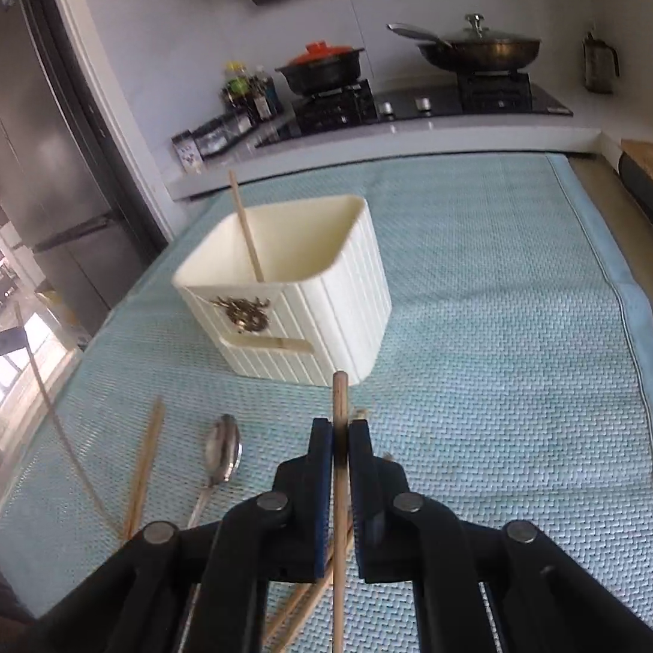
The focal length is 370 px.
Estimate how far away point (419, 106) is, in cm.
70.8
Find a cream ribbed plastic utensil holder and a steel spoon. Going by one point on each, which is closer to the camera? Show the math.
Cream ribbed plastic utensil holder: pixel (308, 300), depth ≈ 25.9 cm
Steel spoon: pixel (222, 450), depth ≈ 30.0 cm
Comparison: 25.9 < 30.0
Answer: cream ribbed plastic utensil holder
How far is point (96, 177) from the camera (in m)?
0.823
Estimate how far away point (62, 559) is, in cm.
25.6
